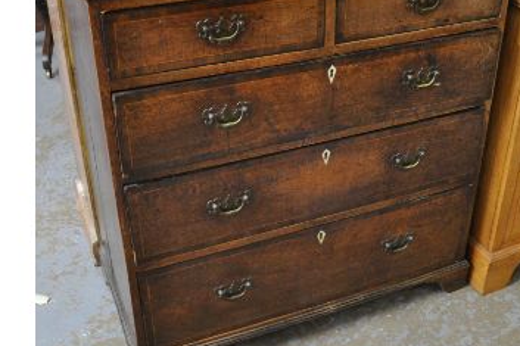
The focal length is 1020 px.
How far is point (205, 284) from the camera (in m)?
2.444
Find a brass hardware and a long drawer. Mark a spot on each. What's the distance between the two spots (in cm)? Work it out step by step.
Brass hardware: pixel (221, 30), depth ≈ 213.8 cm
Long drawer: pixel (299, 103), depth ≈ 230.0 cm
Offset across the image ≈ 22.4 cm
Depth offset = 230.0 − 213.8 = 16.2 cm
Distance = √(offset across the image² + depth offset²) = √(22.4² + 16.2²) = 27.6 cm
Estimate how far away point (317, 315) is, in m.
2.648
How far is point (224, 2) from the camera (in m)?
2.115
